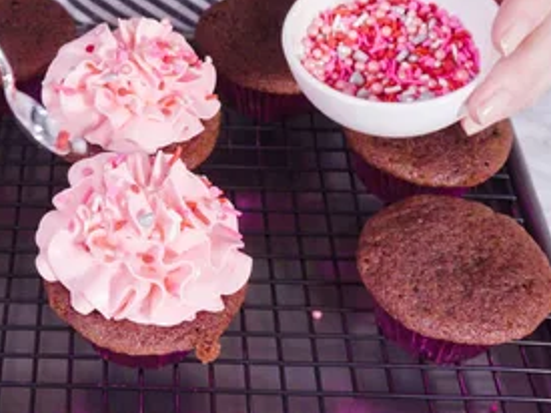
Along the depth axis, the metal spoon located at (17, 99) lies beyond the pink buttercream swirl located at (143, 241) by 8.2 cm.
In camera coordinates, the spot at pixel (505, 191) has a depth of 60.3 cm.
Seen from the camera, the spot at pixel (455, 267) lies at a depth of 56.5 cm.
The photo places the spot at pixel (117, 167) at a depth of 56.3 cm.
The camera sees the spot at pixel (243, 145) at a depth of 62.6 cm.
